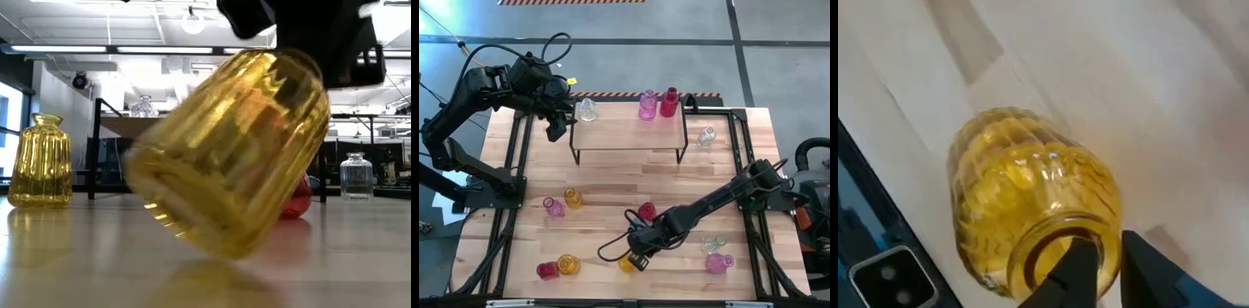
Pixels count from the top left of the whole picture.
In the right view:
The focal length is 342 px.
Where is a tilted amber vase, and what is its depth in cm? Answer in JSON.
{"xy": [1030, 215], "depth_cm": 10.0}
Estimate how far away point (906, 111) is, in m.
0.226
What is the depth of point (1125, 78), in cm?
17.4
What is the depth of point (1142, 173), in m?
0.181
